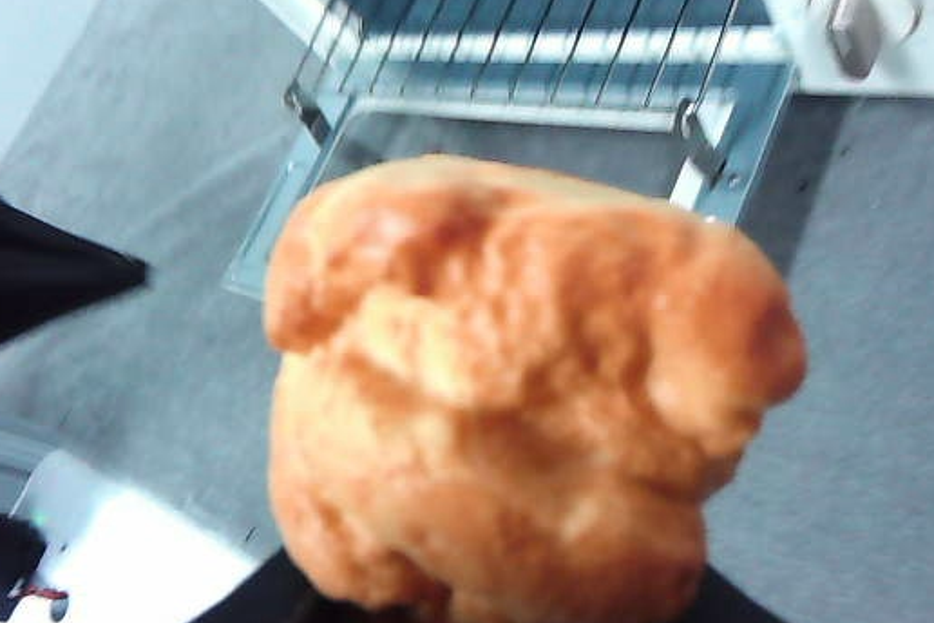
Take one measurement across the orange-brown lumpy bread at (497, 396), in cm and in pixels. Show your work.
True size ≈ 4.5 cm
Opposite edges: (282, 358), (747, 441)
Size in the image = √((747 − 282)² + (441 − 358)²) = 472 px
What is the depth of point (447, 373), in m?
0.071
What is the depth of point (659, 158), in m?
0.406
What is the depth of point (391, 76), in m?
0.505
